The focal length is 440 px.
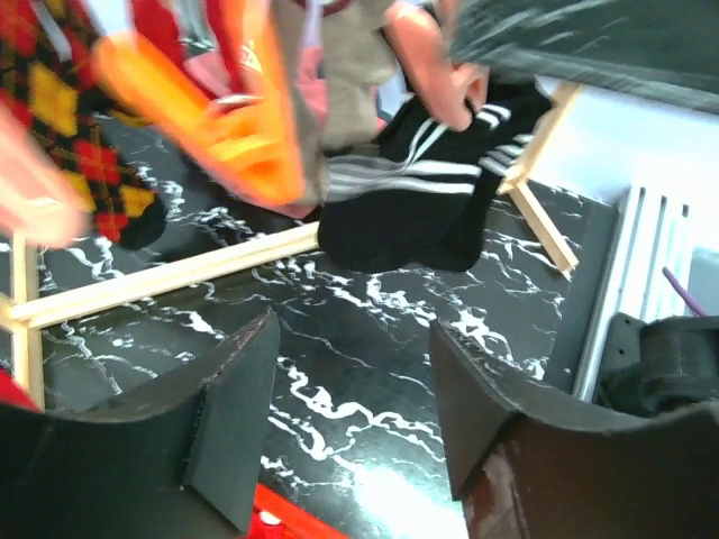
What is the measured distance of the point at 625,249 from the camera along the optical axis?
556 millimetres

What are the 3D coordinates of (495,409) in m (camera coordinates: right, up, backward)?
(0.025, -0.025, -0.081)

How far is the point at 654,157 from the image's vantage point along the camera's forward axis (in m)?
0.568

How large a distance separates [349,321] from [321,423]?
11.3 centimetres

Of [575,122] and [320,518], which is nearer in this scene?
[320,518]

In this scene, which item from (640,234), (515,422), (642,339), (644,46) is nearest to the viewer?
(515,422)

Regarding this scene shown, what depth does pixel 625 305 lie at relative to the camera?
516 mm

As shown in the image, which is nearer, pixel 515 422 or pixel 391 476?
pixel 515 422

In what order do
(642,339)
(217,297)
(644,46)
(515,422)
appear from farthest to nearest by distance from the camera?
(217,297) > (642,339) > (644,46) > (515,422)

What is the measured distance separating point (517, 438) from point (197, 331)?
448mm

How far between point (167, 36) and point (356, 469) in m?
0.420

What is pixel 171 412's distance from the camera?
0.222 feet

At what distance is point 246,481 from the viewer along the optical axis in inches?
4.27

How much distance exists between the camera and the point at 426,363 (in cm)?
47.0

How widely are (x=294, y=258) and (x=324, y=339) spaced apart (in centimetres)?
10.7

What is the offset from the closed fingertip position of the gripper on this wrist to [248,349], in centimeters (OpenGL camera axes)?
(-2.6, 0.0, 4.0)

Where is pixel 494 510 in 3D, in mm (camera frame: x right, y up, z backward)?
(25, -45, -82)

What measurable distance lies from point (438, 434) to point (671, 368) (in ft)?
0.689

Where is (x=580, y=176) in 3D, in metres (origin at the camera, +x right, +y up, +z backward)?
(0.314, 0.139, -0.623)

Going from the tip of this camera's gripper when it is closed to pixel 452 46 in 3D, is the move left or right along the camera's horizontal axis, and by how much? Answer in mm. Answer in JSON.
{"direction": "right", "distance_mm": 23}

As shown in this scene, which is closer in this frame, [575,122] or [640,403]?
[640,403]

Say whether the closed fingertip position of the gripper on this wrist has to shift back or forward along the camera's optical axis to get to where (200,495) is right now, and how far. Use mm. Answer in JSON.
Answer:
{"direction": "back", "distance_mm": 73}

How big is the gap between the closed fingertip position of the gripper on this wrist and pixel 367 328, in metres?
0.338

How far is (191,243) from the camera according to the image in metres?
0.521

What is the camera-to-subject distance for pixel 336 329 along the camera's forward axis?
0.481 meters

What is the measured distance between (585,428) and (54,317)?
51.6cm

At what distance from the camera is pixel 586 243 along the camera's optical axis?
56.5 cm
